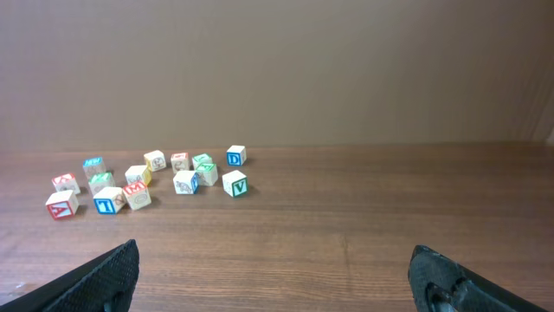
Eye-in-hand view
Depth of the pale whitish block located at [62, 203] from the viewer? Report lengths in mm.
About 418 millimetres.

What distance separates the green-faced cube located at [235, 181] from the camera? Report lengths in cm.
The camera is 45.2 centimetres from the green-faced cube located at [235, 181].

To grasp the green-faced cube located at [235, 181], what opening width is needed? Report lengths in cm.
Something like 4.0 centimetres.

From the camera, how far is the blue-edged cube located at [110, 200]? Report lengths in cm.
About 42.4 centimetres from the camera.

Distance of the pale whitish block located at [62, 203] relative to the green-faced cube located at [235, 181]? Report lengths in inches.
They're about 10.2 inches apart.

